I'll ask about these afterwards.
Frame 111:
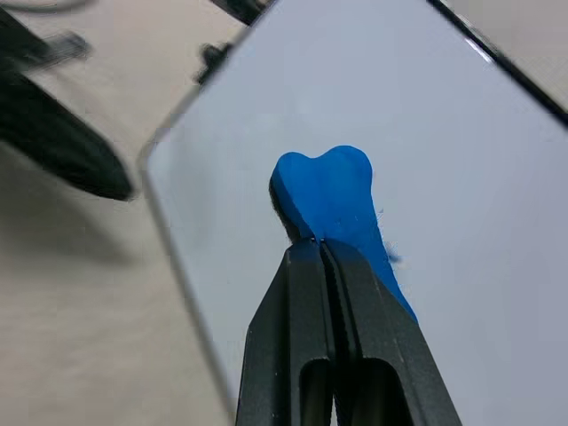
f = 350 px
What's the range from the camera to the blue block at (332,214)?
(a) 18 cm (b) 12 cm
(b)
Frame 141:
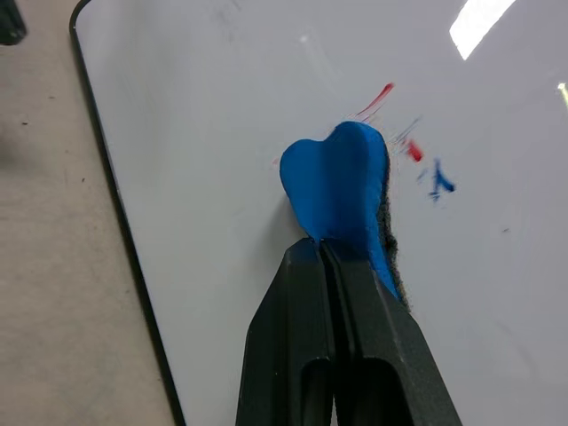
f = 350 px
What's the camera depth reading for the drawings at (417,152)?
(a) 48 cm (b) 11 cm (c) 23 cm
(b)
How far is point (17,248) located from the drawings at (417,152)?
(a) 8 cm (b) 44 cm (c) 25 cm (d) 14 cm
(d)
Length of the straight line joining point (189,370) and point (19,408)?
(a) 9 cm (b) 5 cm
(b)
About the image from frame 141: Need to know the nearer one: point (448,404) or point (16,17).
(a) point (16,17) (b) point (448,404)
(b)
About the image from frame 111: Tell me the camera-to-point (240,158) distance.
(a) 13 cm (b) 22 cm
(b)
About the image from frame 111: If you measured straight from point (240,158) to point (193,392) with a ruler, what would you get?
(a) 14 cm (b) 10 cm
(a)
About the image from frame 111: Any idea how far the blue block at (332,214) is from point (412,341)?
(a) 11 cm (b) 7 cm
(b)
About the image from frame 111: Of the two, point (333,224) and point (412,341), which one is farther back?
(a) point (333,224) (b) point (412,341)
(a)
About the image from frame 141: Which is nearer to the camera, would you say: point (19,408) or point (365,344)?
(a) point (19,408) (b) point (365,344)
(b)
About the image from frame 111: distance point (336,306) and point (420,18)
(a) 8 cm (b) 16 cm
(b)
